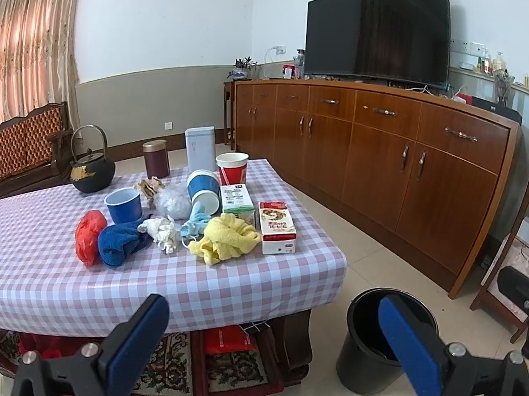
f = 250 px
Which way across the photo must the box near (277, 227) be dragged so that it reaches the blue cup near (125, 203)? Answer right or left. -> Left
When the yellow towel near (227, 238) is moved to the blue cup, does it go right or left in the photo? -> Left
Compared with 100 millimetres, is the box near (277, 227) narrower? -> Yes
